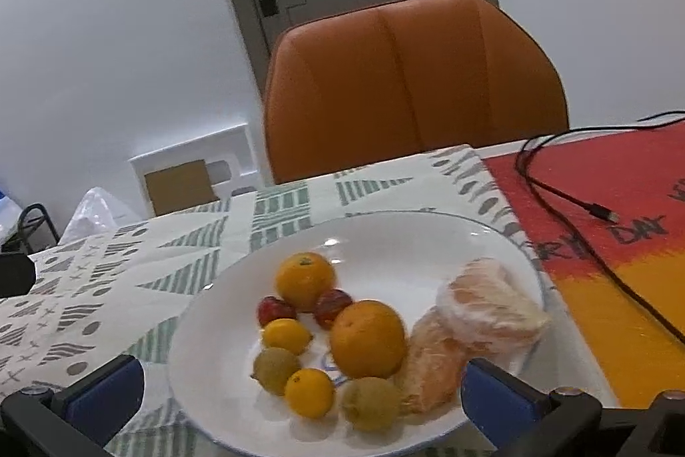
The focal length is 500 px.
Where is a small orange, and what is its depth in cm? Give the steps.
Pixel: (305, 274)
Edges: (285, 299), (324, 257)
Span in pixels = √((324 − 285)² + (299 − 257)²) = 57 px
True span ≈ 3.6 cm
Depth = focal length × true span ÷ span in pixels = 500 × 3.6 ÷ 57 = 31.6 cm
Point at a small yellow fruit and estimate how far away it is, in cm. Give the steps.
Pixel: (309, 389)
Edges: (284, 393), (334, 393)
Span in pixels = 334 − 284 = 50 px
True span ≈ 2.4 cm
Depth = focal length × true span ÷ span in pixels = 500 × 2.4 ÷ 50 = 24.0 cm
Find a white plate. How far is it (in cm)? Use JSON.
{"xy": [390, 256], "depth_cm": 32.4}
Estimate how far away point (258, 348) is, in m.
0.301
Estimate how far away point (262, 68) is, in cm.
162.6
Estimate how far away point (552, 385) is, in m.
0.208
